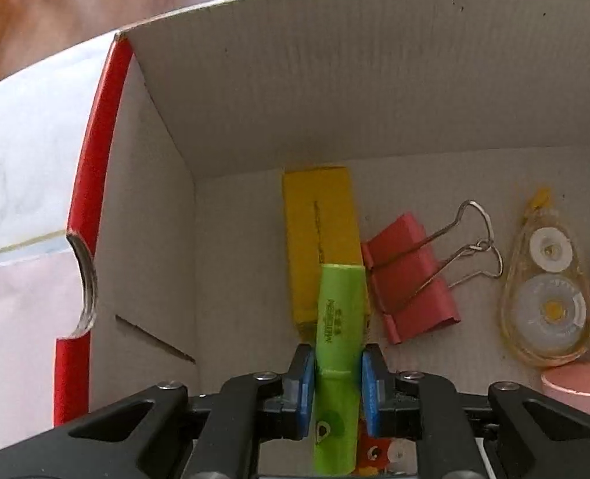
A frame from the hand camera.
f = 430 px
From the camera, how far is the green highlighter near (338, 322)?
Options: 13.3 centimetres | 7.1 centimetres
13.3 centimetres

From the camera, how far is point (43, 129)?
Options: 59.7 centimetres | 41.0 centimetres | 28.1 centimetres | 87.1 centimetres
28.1 centimetres

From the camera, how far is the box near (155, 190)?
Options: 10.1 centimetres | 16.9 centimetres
16.9 centimetres

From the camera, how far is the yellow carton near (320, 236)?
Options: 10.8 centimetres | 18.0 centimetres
18.0 centimetres

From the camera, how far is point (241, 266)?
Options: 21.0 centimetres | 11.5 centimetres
21.0 centimetres

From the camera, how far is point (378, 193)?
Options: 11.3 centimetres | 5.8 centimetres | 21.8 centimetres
21.8 centimetres

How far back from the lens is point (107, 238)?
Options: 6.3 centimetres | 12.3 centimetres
12.3 centimetres

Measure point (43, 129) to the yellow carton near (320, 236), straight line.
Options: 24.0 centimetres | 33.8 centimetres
24.0 centimetres

